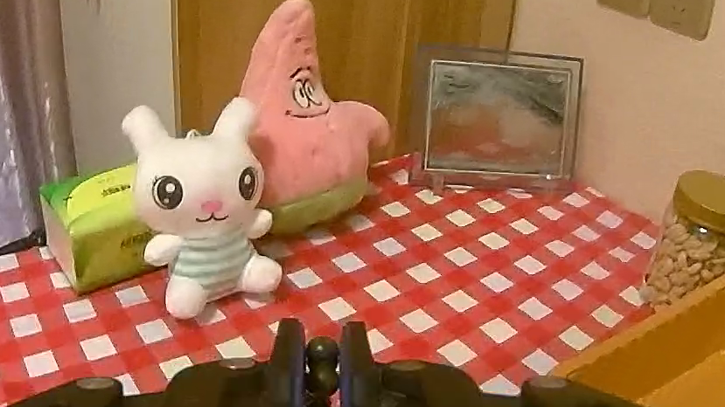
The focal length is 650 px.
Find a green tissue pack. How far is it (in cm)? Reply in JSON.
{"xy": [88, 233], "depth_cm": 56.3}
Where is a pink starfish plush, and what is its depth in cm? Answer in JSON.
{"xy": [307, 121], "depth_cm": 65.5}
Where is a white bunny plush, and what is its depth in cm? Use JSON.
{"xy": [206, 209], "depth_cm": 55.3}
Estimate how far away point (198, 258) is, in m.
0.568
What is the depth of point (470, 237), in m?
0.720
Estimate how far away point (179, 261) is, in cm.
56.7
